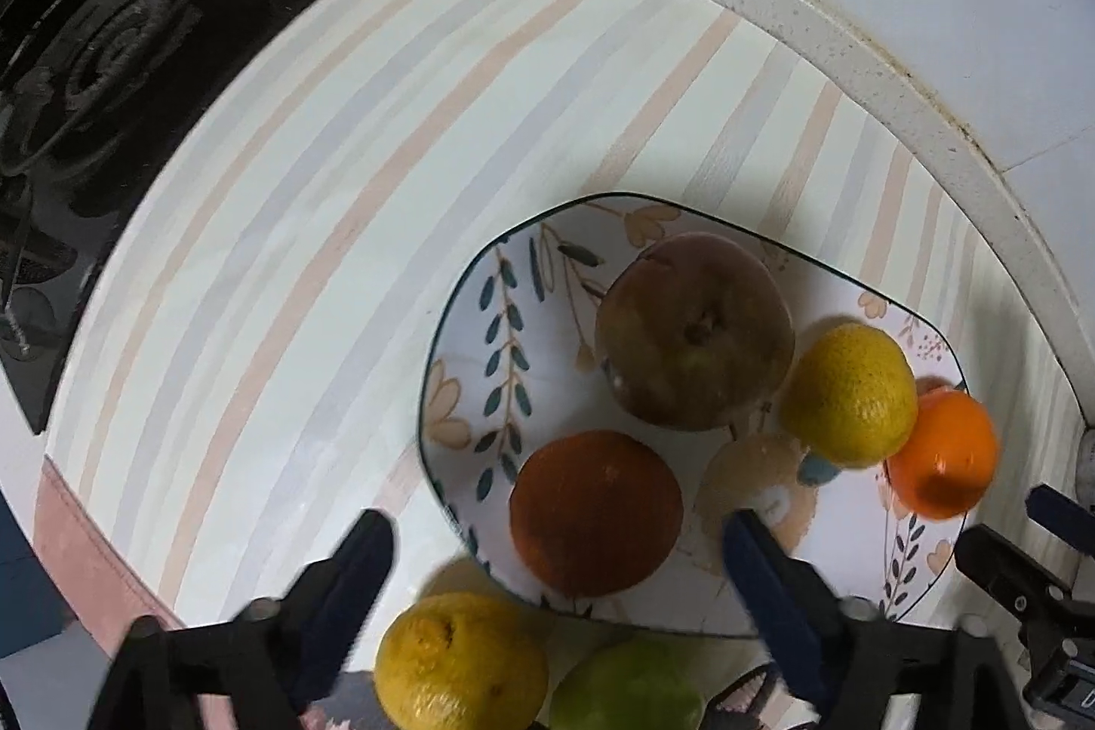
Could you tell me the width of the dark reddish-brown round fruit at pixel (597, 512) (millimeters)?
The estimated width of the dark reddish-brown round fruit at pixel (597, 512) is 53 mm.
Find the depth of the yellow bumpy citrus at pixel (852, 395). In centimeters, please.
The yellow bumpy citrus at pixel (852, 395) has a depth from the camera of 13.8 cm.
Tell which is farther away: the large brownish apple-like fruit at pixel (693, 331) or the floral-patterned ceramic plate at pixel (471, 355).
Of the large brownish apple-like fruit at pixel (693, 331) and the floral-patterned ceramic plate at pixel (471, 355), the one with the larger depth is the floral-patterned ceramic plate.
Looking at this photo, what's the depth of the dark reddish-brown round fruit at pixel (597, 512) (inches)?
The range from the camera to the dark reddish-brown round fruit at pixel (597, 512) is 4.8 in.
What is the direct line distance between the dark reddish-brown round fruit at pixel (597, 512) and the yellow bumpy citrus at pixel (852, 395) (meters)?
The distance of the dark reddish-brown round fruit at pixel (597, 512) from the yellow bumpy citrus at pixel (852, 395) is about 0.098 m.
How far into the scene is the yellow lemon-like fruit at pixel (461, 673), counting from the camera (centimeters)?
The depth of the yellow lemon-like fruit at pixel (461, 673) is 11.9 cm.
